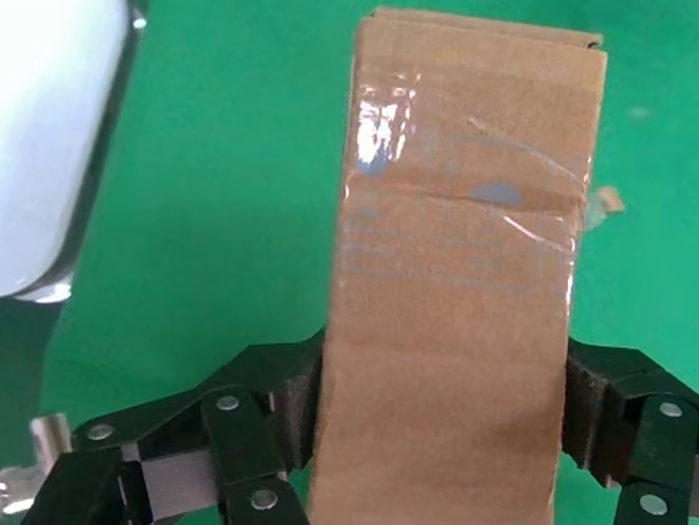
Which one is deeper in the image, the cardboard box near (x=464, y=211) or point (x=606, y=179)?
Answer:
point (x=606, y=179)
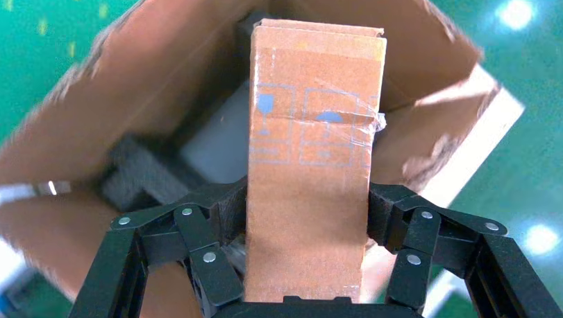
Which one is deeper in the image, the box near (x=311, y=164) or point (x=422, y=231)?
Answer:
box near (x=311, y=164)
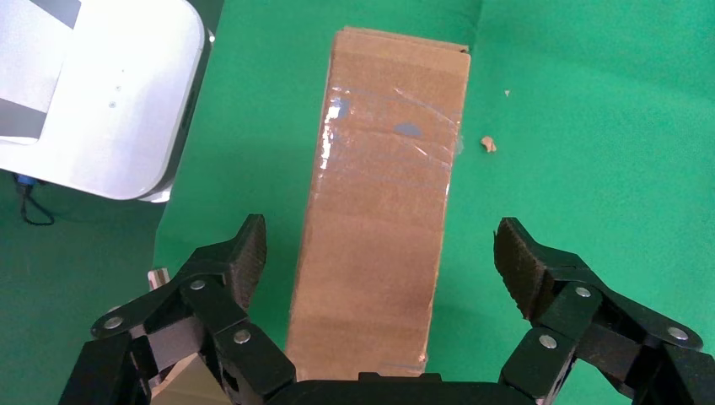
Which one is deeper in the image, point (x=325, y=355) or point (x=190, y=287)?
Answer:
point (x=325, y=355)
